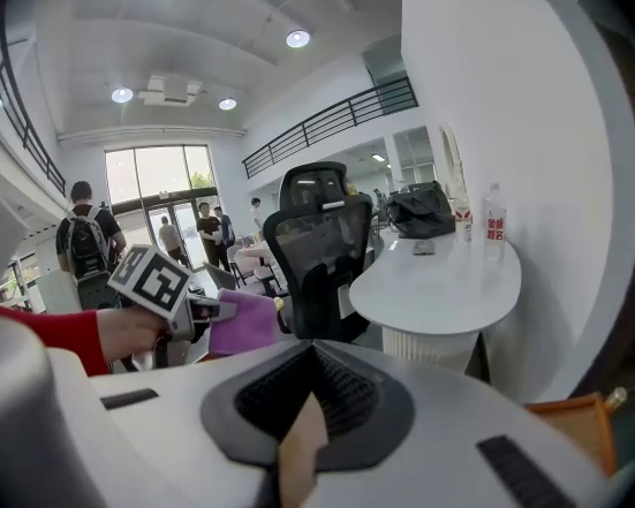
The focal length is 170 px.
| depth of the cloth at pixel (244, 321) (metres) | 0.288 |
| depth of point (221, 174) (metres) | 5.058 |
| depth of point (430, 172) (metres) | 3.496 |
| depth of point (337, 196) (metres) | 0.624 |
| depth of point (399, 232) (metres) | 0.837 |
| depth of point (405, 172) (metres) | 3.765 |
